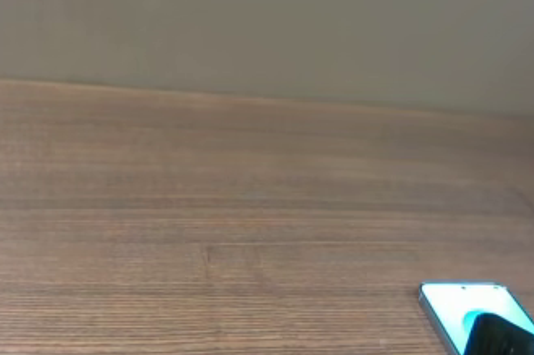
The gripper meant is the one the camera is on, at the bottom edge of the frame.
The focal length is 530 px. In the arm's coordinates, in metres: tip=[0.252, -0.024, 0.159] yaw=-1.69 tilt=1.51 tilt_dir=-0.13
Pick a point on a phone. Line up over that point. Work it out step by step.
Phone: at (458, 305)
Spot straight below the gripper: below the picture
Error right in the picture ≈ 0.194 m
Error up in the picture ≈ 0.197 m
Picture right, in the arm's axes = (cos(yaw), sin(yaw)) = (cos(-1.69), sin(-1.69)) = (-0.119, -0.993)
Picture up, in the arm's axes = (-sin(yaw), cos(yaw)) = (0.993, -0.119)
Move = error right × picture right + error up × picture up = 0.194 × (-0.119, -0.993) + 0.197 × (0.993, -0.119) = (0.173, -0.216) m
Goal = tip + move = (0.252, -0.024) + (0.173, -0.216) = (0.425, -0.240) m
Length of the move = √(0.173² + (-0.216)²) = 0.277 m
Lined up already (within 0.02 m)? 0.277 ≥ 0.02, so no
